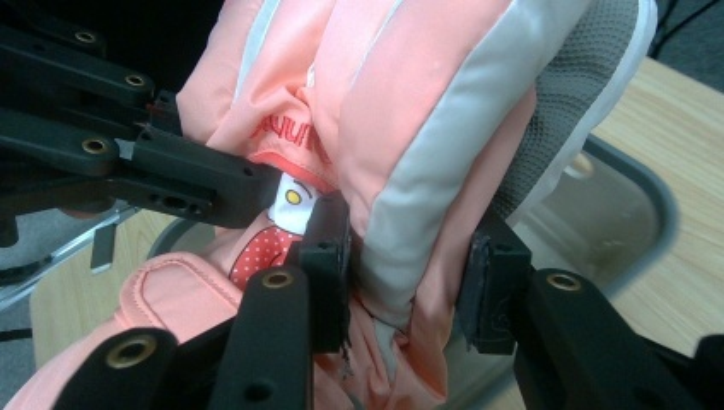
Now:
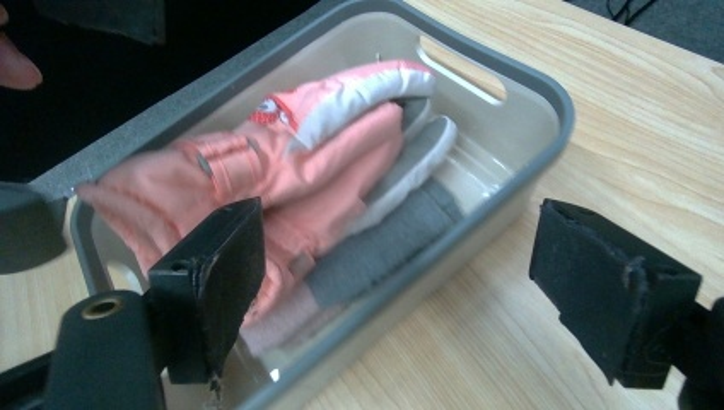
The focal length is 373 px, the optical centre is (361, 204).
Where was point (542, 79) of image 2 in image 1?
[640, 169]
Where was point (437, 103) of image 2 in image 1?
hidden
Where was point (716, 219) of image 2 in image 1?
out of view
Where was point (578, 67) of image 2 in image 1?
[648, 125]
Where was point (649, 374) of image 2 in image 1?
on the gripper
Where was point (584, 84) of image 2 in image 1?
[655, 145]
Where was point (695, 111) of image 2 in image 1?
out of view
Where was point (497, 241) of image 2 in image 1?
hidden
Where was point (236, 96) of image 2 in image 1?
hidden
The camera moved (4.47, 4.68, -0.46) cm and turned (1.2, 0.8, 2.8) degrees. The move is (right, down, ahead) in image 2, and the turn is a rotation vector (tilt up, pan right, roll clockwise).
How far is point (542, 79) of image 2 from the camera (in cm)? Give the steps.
Match in image 1: (640, 169)
Lens distortion: small
With the camera's turn undone = (640, 169) rotated by (-1.2, -0.8, -2.8) degrees = (630, 164)
Parallax in x = 630 - 542 = 88 px
Pixels from centre = 630 - 361 = 269 px
Depth = (focal length × move right - pixels from centre × move ahead) / parallax = (373 × 4.47 - 269 × (-0.46)) / 88 = (1667.31 - (-123.74)) / 88 = 1791.05 / 88 = 20.4 cm
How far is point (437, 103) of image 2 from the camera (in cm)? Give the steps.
Match in image 1: hidden, so can't triangulate
Depth ≈ 30.0 cm
